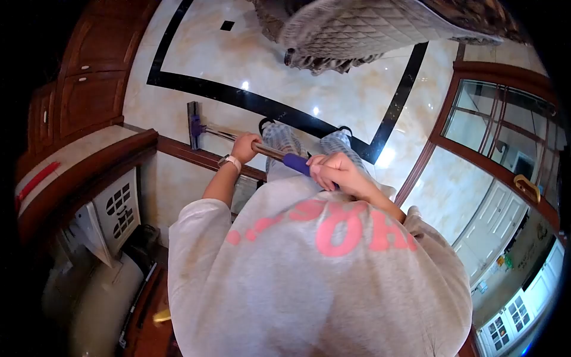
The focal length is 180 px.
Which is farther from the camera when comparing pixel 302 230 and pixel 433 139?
pixel 433 139

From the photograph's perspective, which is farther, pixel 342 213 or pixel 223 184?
pixel 223 184

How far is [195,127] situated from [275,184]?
1.006 m

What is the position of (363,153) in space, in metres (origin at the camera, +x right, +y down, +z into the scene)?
(0.524, -0.276, 1.285)

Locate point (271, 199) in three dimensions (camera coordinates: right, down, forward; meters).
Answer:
(-0.039, 0.016, 0.316)

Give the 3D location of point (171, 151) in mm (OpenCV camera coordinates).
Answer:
(-955, -306, 1158)

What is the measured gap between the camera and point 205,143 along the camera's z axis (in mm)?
1157

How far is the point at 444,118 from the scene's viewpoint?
105.5cm

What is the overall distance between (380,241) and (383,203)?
0.129 meters

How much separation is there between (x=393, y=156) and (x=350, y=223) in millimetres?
1337

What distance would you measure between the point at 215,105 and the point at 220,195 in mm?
985

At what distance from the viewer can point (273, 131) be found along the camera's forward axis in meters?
1.092

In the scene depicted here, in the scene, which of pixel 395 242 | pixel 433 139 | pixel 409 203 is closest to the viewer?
pixel 395 242

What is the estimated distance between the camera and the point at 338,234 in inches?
8.30

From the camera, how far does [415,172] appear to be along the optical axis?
1367 mm

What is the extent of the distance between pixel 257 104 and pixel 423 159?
1436 millimetres

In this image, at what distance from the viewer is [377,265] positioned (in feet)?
0.576

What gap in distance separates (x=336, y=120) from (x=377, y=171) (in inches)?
22.31

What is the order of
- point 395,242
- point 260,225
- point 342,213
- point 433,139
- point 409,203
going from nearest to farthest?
1. point 395,242
2. point 342,213
3. point 260,225
4. point 433,139
5. point 409,203

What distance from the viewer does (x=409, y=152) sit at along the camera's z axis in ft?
4.244

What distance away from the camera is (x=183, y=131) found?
1.083m

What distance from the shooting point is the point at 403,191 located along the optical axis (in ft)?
4.695

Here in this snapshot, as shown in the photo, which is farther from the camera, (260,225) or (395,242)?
(260,225)
